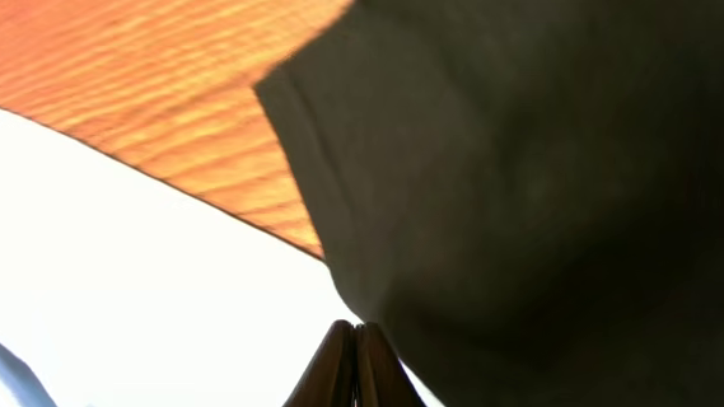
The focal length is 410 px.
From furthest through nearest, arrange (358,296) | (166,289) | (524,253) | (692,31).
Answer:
(166,289) > (358,296) > (524,253) > (692,31)

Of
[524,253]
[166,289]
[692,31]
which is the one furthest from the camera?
[166,289]

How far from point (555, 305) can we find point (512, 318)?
0.013m

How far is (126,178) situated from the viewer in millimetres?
185

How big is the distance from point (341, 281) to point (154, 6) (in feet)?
0.433

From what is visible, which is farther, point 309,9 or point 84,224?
point 84,224

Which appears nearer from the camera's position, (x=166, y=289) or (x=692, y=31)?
(x=692, y=31)

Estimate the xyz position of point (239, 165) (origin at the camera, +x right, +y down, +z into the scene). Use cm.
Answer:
(-4.7, -1.5, 15.9)

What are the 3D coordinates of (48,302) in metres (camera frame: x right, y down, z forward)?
(-0.177, 0.056, 0.229)

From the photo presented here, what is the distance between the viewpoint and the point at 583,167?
0.377 ft

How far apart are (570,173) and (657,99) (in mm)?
27

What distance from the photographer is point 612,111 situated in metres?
0.110

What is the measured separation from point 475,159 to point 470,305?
0.047m

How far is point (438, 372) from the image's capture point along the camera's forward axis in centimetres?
14.4

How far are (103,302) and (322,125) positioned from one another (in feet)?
0.514

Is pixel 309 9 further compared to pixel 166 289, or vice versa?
pixel 166 289

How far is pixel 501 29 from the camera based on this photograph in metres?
0.115

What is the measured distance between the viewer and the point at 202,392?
0.624 feet

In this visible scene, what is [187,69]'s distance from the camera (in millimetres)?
160

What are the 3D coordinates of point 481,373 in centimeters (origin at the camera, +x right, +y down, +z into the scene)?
(4.0, 5.6, 13.9)

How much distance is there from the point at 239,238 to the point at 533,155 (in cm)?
11.2

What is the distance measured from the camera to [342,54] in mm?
134

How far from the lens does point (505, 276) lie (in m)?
0.128
